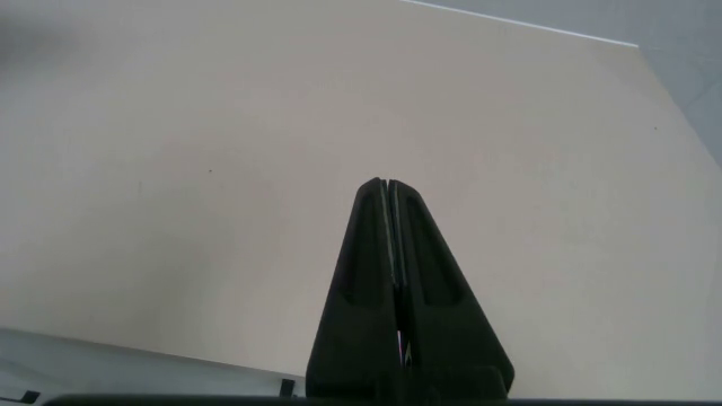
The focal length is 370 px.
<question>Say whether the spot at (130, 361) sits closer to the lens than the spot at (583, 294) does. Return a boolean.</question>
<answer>True</answer>
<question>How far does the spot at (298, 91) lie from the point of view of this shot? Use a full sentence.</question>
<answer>Relative to the camera, the spot at (298, 91) sits at a depth of 17.1 in.</answer>
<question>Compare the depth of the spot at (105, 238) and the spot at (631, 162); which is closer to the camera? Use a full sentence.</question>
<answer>In the depth comparison of the spot at (105, 238) and the spot at (631, 162), the closer one is the spot at (105, 238).</answer>
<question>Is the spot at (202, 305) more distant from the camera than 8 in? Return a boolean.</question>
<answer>True</answer>
